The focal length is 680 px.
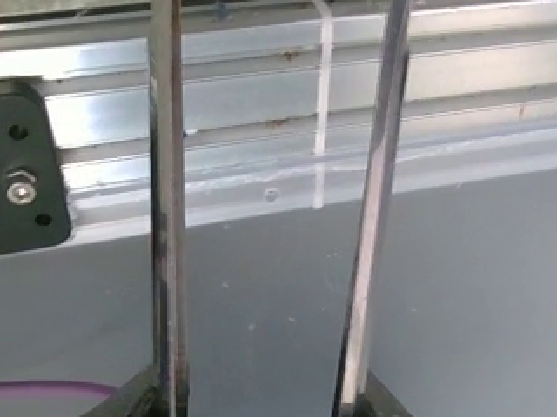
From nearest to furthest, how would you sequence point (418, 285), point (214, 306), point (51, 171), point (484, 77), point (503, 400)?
1. point (51, 171)
2. point (484, 77)
3. point (214, 306)
4. point (418, 285)
5. point (503, 400)

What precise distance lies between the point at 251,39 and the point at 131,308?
142mm

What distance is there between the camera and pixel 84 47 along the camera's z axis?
24.4 cm

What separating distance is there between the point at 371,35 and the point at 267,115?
0.051 m

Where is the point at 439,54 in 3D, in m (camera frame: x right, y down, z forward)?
(0.066, -0.062, 0.285)

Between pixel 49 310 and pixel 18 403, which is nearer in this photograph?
pixel 49 310

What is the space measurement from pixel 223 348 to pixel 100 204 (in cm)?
11.8

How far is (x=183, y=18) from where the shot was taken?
24.9cm

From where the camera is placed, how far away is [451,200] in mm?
340

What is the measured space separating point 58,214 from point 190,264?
0.068 metres

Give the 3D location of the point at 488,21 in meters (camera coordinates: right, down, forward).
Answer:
(0.084, -0.075, 0.282)

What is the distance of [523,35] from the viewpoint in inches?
11.46

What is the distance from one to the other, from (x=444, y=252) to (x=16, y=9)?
235mm

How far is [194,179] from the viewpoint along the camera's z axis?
289 mm

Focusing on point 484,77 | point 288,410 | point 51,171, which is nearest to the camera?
point 51,171

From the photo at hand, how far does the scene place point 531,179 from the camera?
0.347 meters

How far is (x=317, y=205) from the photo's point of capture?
0.316 meters

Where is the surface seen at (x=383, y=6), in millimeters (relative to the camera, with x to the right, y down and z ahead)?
(40, -76, 265)

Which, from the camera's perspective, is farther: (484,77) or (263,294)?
(263,294)

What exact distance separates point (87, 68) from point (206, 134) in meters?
0.052

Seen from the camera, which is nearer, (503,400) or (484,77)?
(484,77)

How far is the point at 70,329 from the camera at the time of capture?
32.2cm

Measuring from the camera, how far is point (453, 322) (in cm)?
40.6
